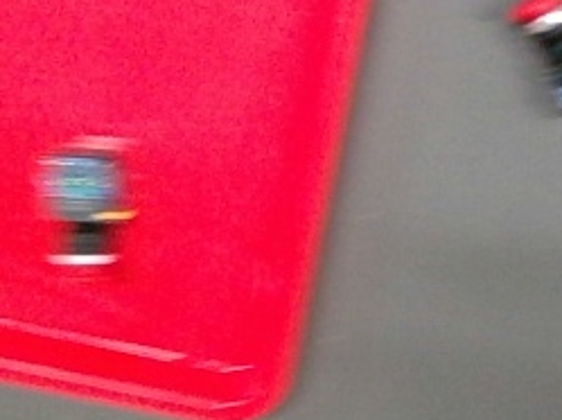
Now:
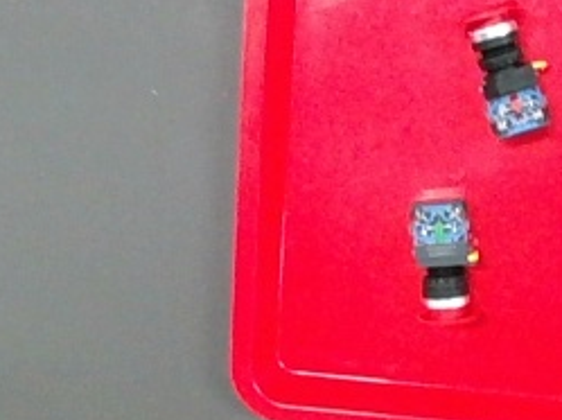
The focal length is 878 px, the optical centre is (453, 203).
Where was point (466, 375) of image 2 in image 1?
[104, 331]
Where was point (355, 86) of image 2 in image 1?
[1, 15]
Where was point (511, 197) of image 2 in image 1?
[163, 155]
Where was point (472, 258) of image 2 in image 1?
[118, 215]
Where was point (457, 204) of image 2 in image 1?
[92, 156]
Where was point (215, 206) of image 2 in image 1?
out of view
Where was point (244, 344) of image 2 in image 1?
out of view
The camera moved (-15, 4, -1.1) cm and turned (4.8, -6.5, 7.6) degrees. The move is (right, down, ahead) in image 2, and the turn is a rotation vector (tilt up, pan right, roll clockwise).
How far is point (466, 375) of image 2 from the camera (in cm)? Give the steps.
Same point in image 1: (104, 331)
Lens distortion: small
With the camera's turn undone = (104, 331) rotated by (-4.8, 6.5, -7.6) degrees = (234, 439)
Shift in x = 234 − 466 = -232 px
Pixels from centre = 234 − 453 = -219 px
Depth = (focal length × move right − pixels from centre × move ahead) ÷ shift = (878 × (-15) − (-219) × (-1.1)) ÷ (-232) = (-13170 − 240.9) ÷ (-232) = -13410.9 ÷ (-232) = 57.8 cm
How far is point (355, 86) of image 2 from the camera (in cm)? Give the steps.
Same point in image 1: (1, 15)
Lens distortion: small
With the camera's turn undone = (1, 15) rotated by (-4.8, 6.5, -7.6) degrees = (110, 149)
Shift in x = 110 − 355 = -245 px
Pixels from centre = 110 − 453 = -343 px
Depth = (focal length × move right − pixels from centre × move ahead) ÷ shift = (878 × (-15) − (-343) × (-1.1)) ÷ (-245) = (-13170 − 377.3) ÷ (-245) = -13547.3 ÷ (-245) = 55.3 cm
